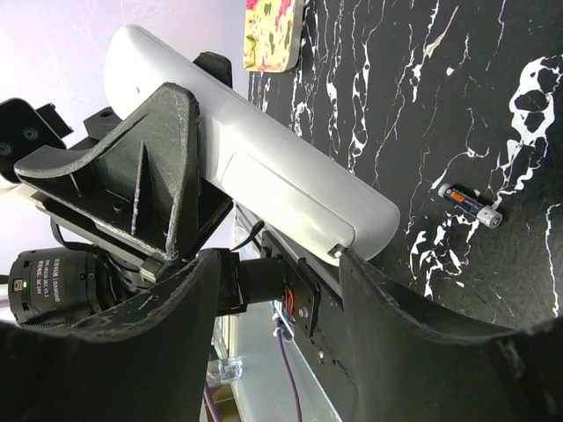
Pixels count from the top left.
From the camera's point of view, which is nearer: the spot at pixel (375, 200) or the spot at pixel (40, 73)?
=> spot at pixel (375, 200)
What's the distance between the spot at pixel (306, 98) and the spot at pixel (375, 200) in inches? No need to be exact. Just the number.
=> 13
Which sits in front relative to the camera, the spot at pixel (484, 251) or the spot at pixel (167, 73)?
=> spot at pixel (167, 73)
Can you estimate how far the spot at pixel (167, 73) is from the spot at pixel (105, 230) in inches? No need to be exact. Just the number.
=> 3
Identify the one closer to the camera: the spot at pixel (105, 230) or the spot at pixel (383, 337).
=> spot at pixel (383, 337)
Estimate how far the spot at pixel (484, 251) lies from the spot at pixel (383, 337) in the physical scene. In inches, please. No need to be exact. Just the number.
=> 6
